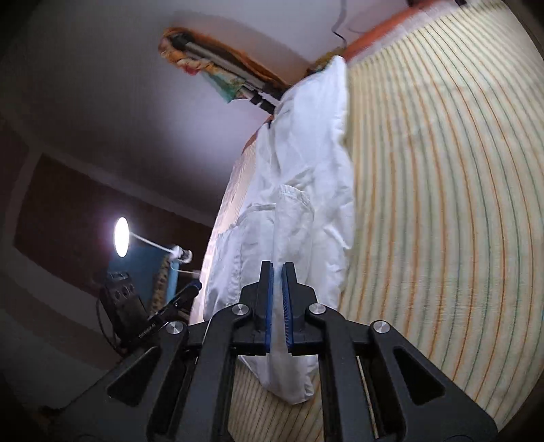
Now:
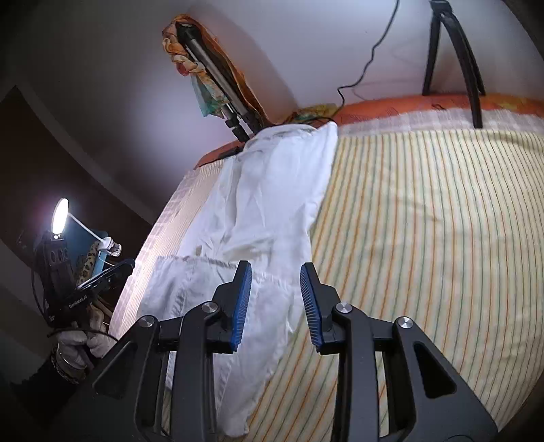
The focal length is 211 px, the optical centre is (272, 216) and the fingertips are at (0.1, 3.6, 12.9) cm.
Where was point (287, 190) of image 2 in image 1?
[314, 122]
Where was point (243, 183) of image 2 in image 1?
[279, 140]
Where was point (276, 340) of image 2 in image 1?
[331, 260]
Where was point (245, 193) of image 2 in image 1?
[283, 147]
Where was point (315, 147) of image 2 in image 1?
[329, 80]
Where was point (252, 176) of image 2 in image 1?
[283, 129]
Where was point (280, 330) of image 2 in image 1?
[332, 248]
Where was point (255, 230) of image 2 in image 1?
[296, 167]
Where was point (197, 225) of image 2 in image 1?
[249, 195]
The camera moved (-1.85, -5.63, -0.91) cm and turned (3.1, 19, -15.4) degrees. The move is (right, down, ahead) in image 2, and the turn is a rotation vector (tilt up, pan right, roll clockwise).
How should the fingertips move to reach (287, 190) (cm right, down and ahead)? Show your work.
Match in image 1: (314, 122)
Lens distortion: too large to triangulate
Depth ≈ 24.7 cm
Right of the camera = (x - centre x) · depth / focal length = (287 - 272) · 24.7 / 211 = 1.8 cm
Down from the camera = (y - centre y) · depth / focal length = (190 - 216) · 24.7 / 211 = -3.0 cm
From the fingertips = (right, down, depth) - fingertips = (1.8, -3.0, 24.7) - (0.1, 3.6, 12.9) = (1.7, -6.6, 11.8) cm
Between the fingers? no
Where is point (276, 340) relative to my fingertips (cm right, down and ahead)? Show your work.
Match in image 1: (331, 260)
Lens distortion: too large to triangulate
Depth ≈ 15.0 cm
Right of the camera ≈ 0.4 cm
Down from the camera ≈ 10.1 cm
From the fingertips = (right, down, depth) - fingertips = (0.4, 10.1, 15.0) - (0.1, 3.6, 12.9) = (0.3, 6.5, 2.1) cm
Between the fingers? no
